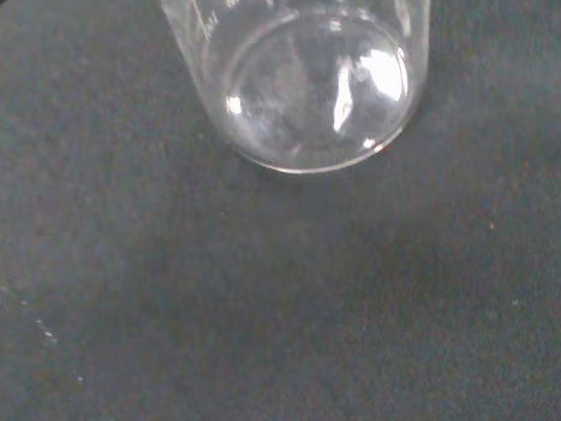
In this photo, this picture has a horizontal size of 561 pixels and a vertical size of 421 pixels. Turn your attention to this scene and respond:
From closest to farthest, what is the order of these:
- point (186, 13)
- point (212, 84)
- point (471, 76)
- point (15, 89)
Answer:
1. point (186, 13)
2. point (212, 84)
3. point (471, 76)
4. point (15, 89)

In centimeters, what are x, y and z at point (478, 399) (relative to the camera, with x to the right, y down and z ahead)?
(4.3, 4.2, 16.3)

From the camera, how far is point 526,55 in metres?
0.207

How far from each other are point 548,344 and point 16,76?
175 mm

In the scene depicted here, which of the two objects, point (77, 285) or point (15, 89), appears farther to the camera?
point (15, 89)

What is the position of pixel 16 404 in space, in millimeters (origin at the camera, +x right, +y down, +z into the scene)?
(-65, 48, 179)

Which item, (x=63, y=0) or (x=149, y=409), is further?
(x=63, y=0)

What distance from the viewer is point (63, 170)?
0.213m

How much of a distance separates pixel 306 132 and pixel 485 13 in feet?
0.238

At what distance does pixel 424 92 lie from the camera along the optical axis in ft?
0.672

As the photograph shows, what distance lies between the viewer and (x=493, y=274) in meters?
0.177

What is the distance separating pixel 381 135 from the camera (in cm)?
19.3

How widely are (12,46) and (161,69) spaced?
0.055 m

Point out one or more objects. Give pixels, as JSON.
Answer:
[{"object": "beaker", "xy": [308, 61]}]

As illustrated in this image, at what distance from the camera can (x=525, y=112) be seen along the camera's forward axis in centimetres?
19.8

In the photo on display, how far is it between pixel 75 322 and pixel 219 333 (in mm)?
38

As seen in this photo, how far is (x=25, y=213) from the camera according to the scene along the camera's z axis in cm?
20.7

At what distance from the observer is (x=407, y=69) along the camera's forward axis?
0.591 feet
